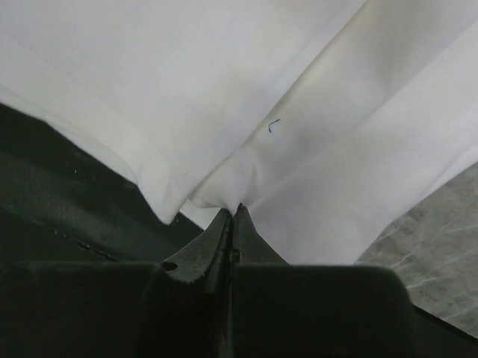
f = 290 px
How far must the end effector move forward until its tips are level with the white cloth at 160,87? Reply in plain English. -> The axial distance from the jaws to the white cloth at 160,87 is 3.9 centimeters.
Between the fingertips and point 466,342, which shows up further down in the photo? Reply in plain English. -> Point 466,342 is further down in the photo.
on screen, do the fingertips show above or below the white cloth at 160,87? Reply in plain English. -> The fingertips appear below the white cloth at 160,87 in the frame.
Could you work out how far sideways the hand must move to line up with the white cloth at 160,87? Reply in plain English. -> Seen from the wrist camera, the white cloth at 160,87 is offset from the fingertips by 3.5 centimeters left.
